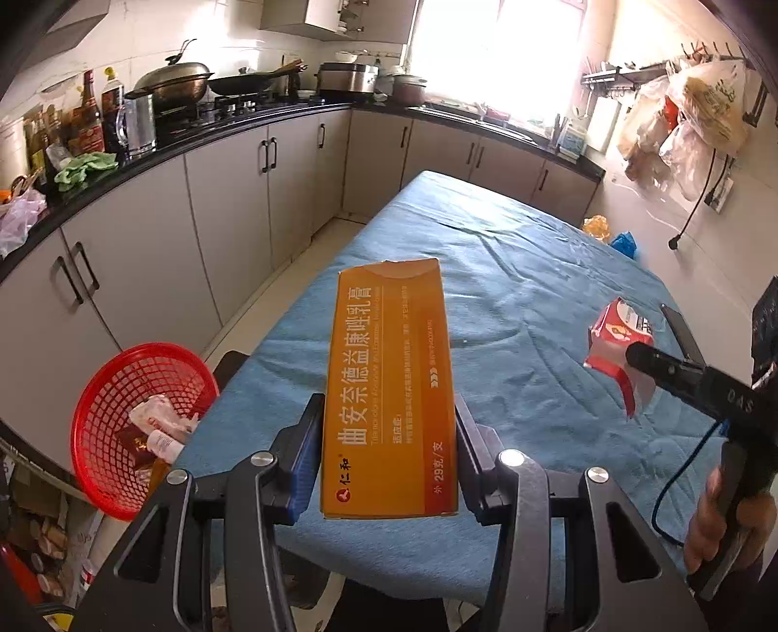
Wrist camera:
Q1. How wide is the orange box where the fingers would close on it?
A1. approx. 4.6 cm

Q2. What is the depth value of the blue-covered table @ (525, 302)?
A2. approx. 33.2 cm

